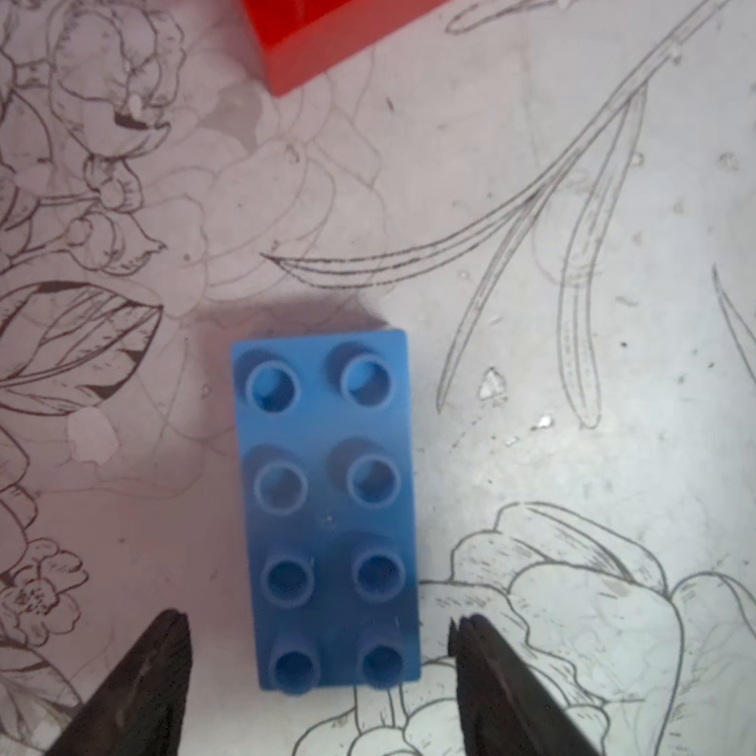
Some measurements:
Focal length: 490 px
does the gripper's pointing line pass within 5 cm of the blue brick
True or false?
True.
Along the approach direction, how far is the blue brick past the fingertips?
0.6 cm.
